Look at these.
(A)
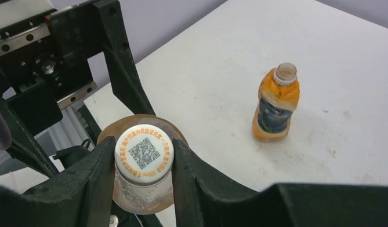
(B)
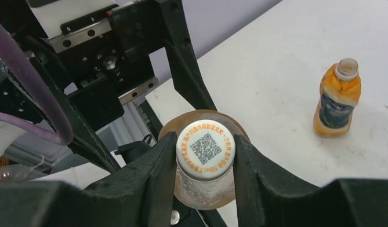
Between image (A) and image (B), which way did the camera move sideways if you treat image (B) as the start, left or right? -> right
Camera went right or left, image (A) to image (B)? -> left
